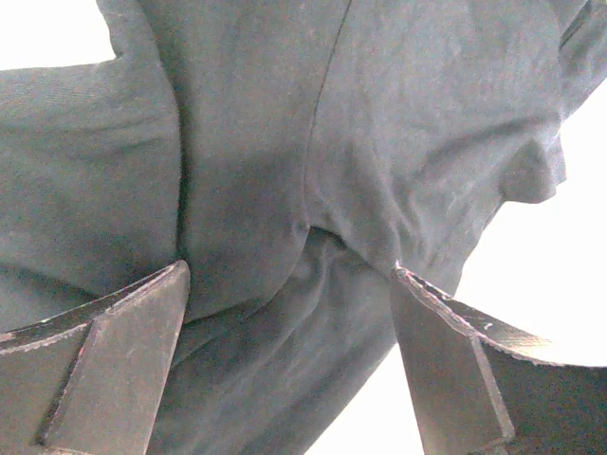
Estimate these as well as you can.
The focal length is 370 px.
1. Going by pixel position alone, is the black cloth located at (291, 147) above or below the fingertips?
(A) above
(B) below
(A) above
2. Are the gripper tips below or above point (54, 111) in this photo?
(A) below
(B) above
(A) below
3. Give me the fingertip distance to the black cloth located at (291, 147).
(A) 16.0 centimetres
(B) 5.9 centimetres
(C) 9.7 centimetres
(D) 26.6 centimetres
(B) 5.9 centimetres
